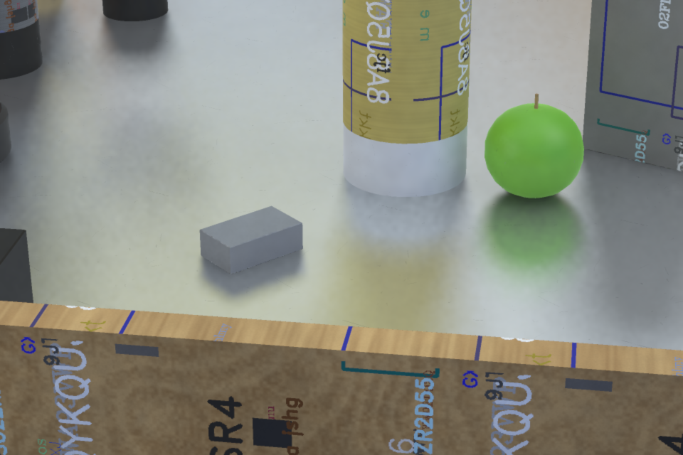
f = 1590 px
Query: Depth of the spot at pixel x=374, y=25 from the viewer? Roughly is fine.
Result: 105 centimetres.
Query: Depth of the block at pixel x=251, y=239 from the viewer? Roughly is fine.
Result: 100 centimetres.
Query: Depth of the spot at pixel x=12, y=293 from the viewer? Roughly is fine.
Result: 85 centimetres.
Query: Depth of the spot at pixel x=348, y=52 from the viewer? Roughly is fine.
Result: 108 centimetres.
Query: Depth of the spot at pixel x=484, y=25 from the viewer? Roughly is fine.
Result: 143 centimetres.
